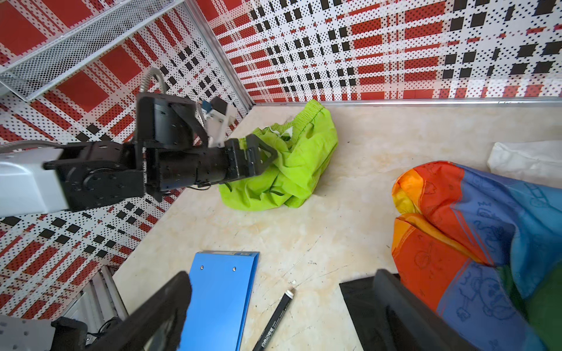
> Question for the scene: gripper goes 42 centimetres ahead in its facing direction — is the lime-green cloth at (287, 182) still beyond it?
No.
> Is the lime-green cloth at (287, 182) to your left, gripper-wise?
No.
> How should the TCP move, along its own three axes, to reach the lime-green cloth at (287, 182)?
Right: 1.2 centimetres, down: 11.5 centimetres, forward: 29.4 centimetres.
